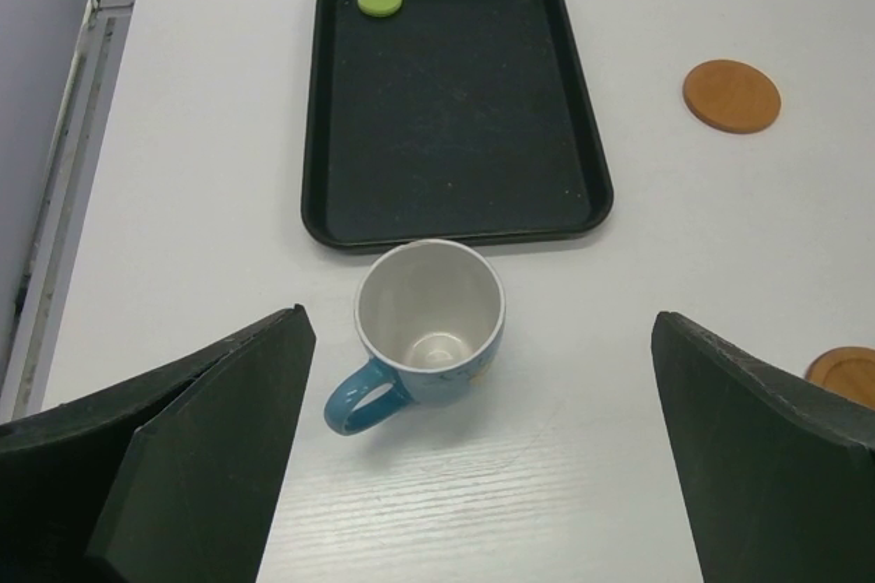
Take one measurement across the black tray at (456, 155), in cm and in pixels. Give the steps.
True size ≈ 24.1 cm
Edge pixels: (309, 106), (587, 100)
Size in pixels = sqrt((587 - 309)^2 + (106 - 100)^2) = 278 px
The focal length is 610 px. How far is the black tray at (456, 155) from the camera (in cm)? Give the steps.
Distance = focal length * true size / size in pixels = 610 * 24.1 / 278 = 52.9 cm
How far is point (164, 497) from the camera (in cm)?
8.4
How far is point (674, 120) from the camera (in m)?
0.546
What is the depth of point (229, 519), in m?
0.104
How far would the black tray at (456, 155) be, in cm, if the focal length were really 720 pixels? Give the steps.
Distance = focal length * true size / size in pixels = 720 * 24.1 / 278 = 62.4 cm
